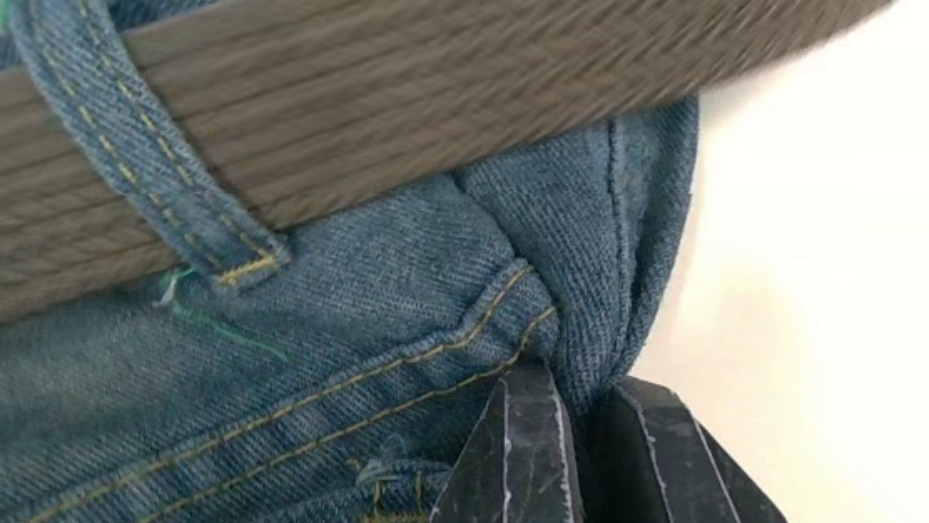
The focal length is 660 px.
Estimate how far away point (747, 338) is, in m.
0.109
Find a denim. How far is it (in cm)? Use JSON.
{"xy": [231, 445], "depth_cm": 9.2}
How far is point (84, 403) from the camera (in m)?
0.096
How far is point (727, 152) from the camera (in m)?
0.116
